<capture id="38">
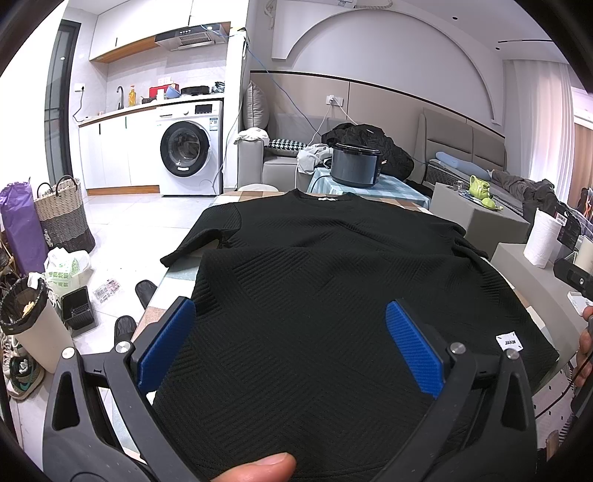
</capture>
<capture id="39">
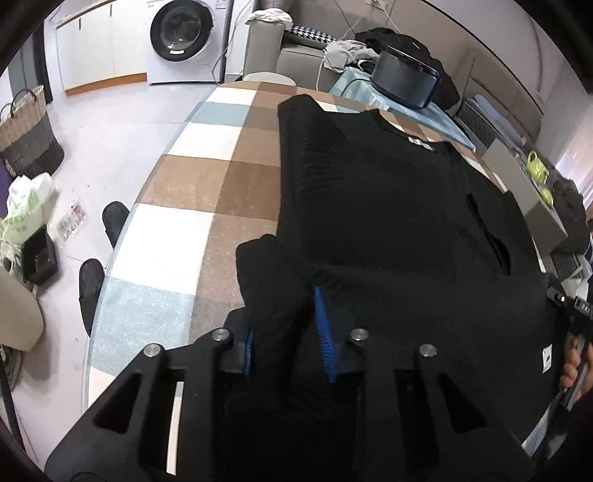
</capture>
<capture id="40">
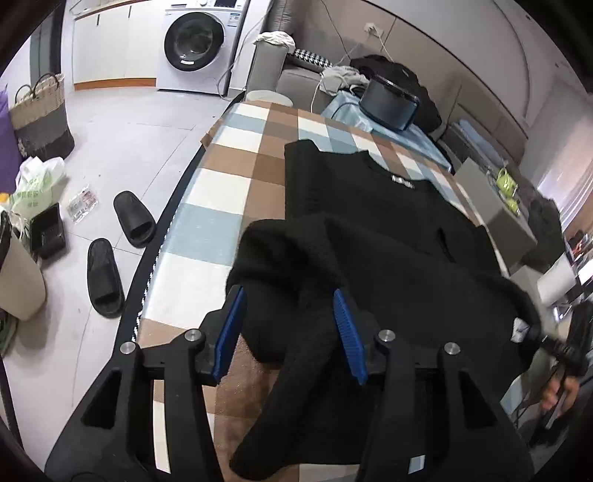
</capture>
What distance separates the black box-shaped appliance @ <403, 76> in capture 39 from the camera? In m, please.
About 0.80 m
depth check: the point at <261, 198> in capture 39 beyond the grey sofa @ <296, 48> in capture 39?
Nope
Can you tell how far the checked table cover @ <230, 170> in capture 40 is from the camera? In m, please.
About 0.32 m
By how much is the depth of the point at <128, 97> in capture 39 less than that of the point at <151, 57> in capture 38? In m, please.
0.68 m
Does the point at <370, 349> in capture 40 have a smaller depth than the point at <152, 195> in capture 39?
Yep
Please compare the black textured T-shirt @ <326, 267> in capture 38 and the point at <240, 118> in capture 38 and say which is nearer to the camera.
The black textured T-shirt @ <326, 267> in capture 38
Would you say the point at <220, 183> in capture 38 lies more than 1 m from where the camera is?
Yep
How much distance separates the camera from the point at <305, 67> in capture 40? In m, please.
About 1.67 m
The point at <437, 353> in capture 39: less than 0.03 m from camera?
Nope
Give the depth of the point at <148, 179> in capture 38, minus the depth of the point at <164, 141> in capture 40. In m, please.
1.16 m
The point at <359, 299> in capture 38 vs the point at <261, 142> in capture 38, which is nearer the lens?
The point at <359, 299> in capture 38
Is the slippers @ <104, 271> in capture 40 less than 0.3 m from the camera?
Nope
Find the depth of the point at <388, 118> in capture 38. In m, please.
About 2.62 m
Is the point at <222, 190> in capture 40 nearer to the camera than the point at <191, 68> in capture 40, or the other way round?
The point at <222, 190> in capture 40
